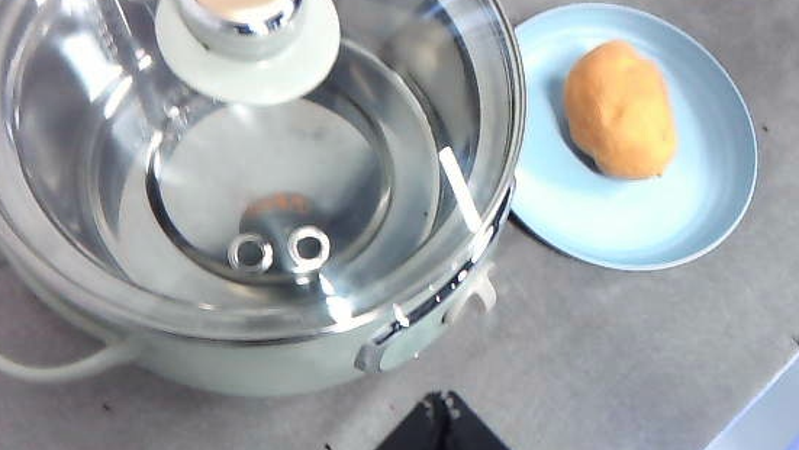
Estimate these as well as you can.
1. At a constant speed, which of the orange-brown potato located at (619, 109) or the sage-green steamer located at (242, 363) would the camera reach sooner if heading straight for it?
the sage-green steamer
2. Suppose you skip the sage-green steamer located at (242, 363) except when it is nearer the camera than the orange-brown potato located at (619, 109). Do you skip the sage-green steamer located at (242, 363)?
no
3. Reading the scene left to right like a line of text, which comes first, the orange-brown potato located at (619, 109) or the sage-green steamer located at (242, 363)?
the sage-green steamer
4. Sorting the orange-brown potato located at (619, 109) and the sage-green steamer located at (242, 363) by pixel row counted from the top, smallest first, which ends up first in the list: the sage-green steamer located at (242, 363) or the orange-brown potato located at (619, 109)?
the orange-brown potato
